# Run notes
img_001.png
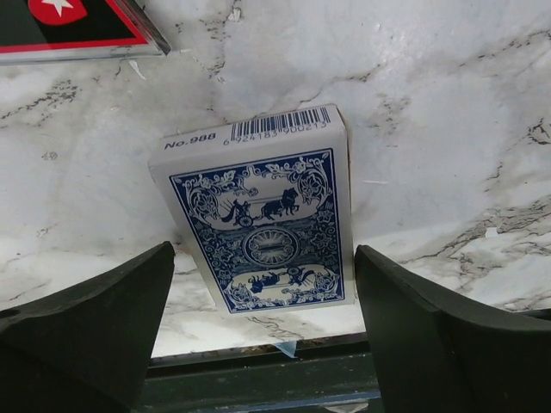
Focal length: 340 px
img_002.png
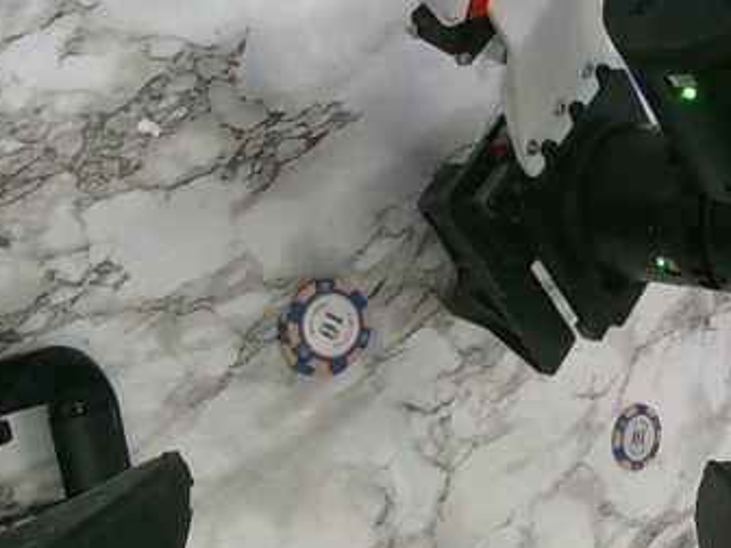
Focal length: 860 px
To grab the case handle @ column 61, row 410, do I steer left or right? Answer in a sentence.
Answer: With the gripper as reference, the case handle @ column 61, row 410 sits to the left.
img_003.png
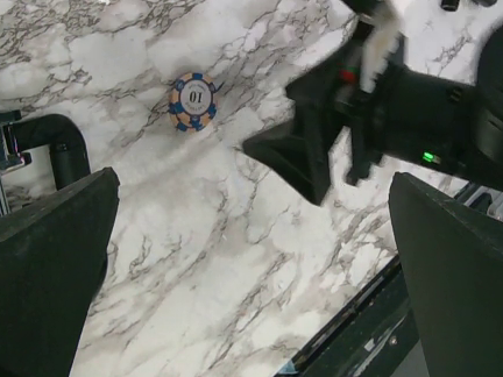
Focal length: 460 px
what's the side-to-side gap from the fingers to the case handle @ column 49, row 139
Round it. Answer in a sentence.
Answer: The off-center distance of the case handle @ column 49, row 139 from the gripper centerline is 5 in left.
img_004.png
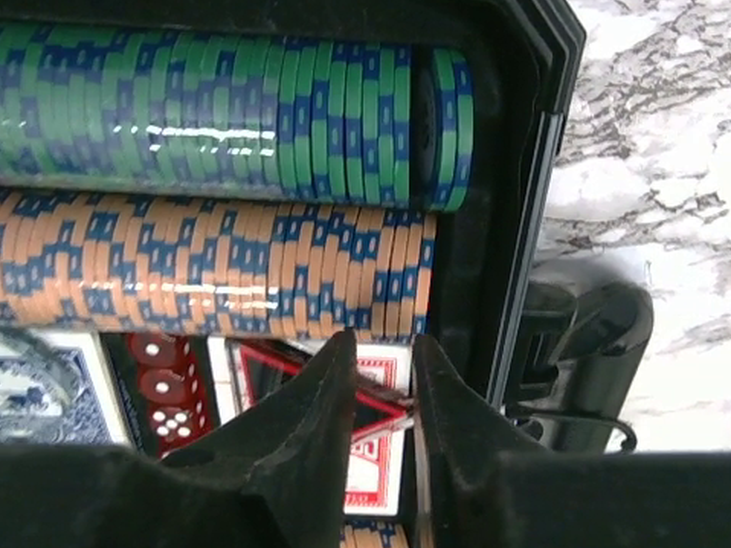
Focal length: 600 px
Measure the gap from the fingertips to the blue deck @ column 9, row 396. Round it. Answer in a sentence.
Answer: Measured from the fingertips, the blue deck @ column 9, row 396 is 5 in away.
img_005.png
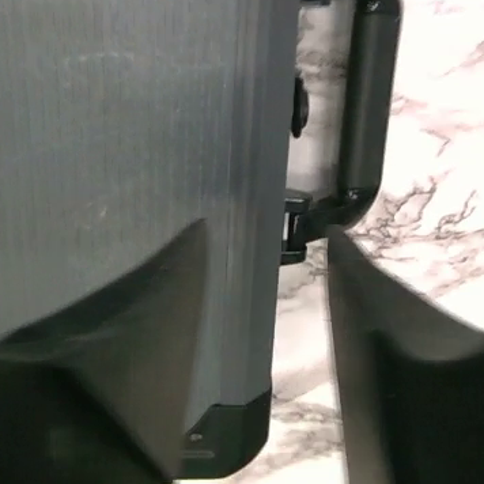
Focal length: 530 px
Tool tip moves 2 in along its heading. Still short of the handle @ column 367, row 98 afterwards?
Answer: Yes
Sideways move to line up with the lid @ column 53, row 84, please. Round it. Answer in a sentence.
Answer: Measured left/right from the fingertips, the lid @ column 53, row 84 sits 3 in left.
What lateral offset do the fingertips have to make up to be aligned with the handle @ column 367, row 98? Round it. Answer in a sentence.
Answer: With respect to the gripper tips, the lateral displacement of the handle @ column 367, row 98 is 2 in right.
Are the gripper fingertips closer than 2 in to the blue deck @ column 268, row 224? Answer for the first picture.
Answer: Yes
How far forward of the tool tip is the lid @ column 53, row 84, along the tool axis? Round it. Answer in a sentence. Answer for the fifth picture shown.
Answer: Looking down the gripper's axis, the fingertips are behind the lid @ column 53, row 84 by 2 in.
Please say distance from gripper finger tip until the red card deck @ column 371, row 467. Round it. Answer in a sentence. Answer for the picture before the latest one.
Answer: The distance from the fingertips to the red card deck @ column 371, row 467 is 4 in.
